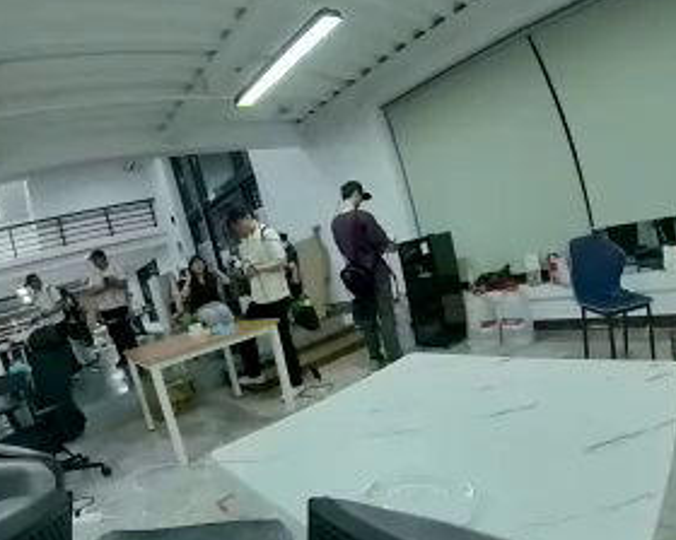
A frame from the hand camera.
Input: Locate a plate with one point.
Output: x=423, y=497
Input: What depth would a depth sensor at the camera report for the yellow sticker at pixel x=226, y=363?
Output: This photo doesn't show any yellow sticker.
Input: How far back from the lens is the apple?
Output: I don't see the apple anywhere in the frame.
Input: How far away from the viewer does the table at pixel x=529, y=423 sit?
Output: ~0.62 m
